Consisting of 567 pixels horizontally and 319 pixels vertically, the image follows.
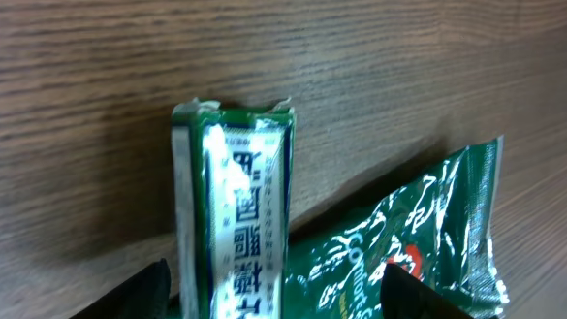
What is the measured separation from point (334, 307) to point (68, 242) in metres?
0.111

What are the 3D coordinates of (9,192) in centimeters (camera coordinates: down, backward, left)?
(0.9, -8.6, 7.8)

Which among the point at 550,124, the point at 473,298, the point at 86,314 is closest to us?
the point at 86,314

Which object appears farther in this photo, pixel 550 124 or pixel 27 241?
pixel 550 124

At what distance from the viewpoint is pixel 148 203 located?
0.106 metres

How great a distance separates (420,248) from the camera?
173mm

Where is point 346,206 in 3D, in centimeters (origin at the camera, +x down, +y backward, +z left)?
(2.3, -15.5, -3.1)

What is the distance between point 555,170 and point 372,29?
24.7 centimetres

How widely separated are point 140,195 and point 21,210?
0.032 metres

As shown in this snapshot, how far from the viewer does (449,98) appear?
178 millimetres

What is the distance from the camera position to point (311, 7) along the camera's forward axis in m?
0.122

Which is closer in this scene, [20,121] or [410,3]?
[20,121]

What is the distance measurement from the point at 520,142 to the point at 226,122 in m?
0.241

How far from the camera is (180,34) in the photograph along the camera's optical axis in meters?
0.100

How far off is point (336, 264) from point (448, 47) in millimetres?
127

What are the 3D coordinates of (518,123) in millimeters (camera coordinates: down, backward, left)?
(-25, -224, -165)

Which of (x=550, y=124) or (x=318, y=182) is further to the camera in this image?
(x=550, y=124)

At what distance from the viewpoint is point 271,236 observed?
9.5 cm

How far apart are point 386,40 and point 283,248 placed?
10.6 cm

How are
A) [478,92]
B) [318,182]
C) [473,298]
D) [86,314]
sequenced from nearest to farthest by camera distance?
[86,314] < [318,182] < [478,92] < [473,298]

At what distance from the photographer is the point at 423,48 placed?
159mm

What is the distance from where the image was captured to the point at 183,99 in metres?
0.105

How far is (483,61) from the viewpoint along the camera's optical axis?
0.188m
